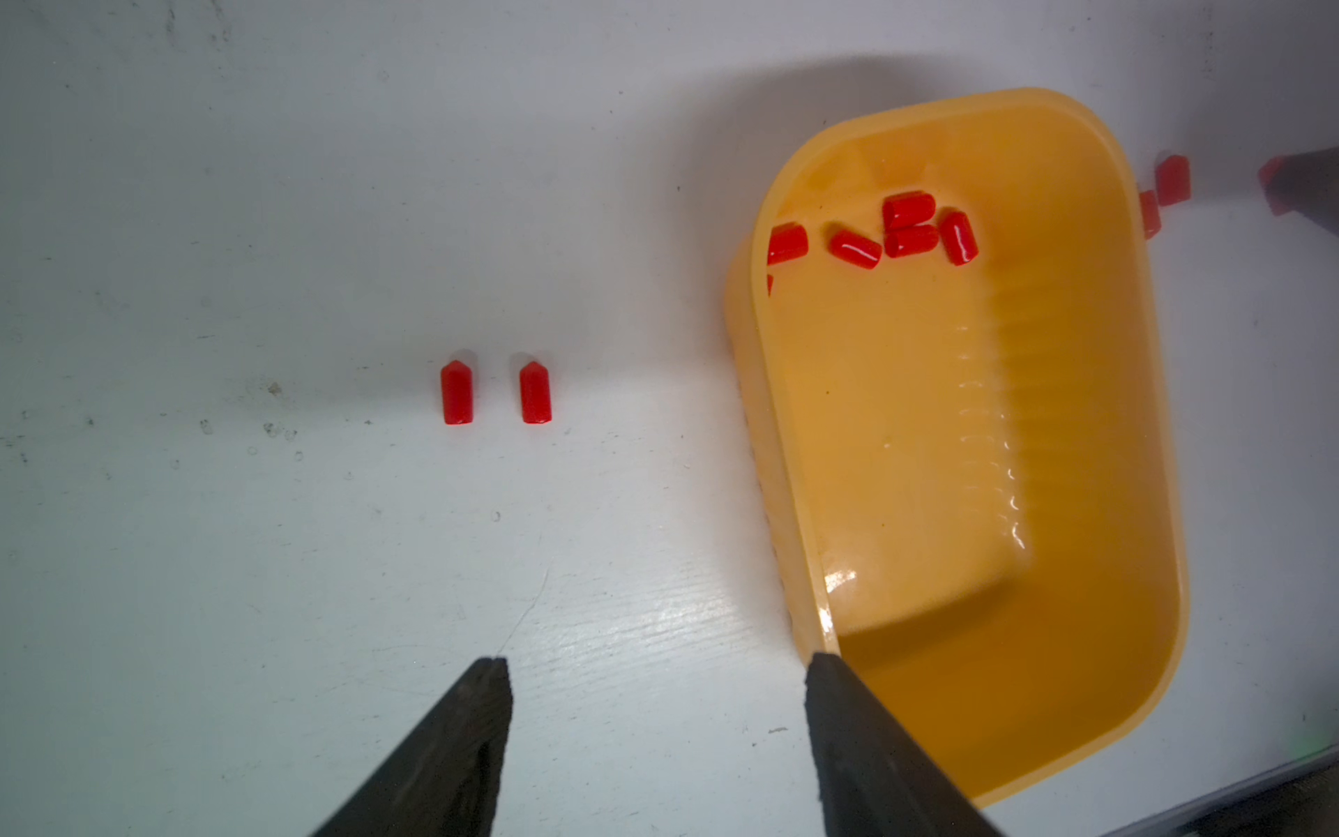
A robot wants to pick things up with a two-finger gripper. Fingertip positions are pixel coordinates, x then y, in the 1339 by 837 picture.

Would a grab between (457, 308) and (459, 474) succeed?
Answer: Yes

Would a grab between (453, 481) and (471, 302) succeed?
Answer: Yes

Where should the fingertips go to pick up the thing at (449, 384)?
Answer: [[453, 473], [464, 310]]

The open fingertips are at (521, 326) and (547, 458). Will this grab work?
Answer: Yes

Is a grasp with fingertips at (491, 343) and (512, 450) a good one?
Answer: No

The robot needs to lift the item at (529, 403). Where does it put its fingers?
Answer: [[529, 338], [545, 445]]

